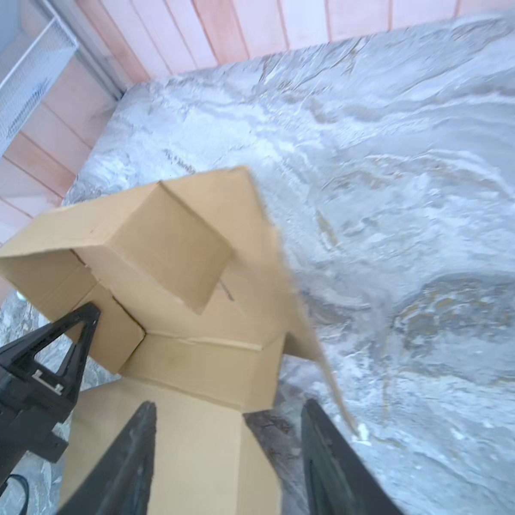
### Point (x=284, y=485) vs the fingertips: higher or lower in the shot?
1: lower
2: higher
1

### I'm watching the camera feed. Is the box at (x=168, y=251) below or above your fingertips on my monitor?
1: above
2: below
1

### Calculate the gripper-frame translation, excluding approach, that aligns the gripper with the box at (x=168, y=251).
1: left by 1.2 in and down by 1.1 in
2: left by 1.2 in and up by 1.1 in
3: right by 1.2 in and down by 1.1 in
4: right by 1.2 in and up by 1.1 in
2

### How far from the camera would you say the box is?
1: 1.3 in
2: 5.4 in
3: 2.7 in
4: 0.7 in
2

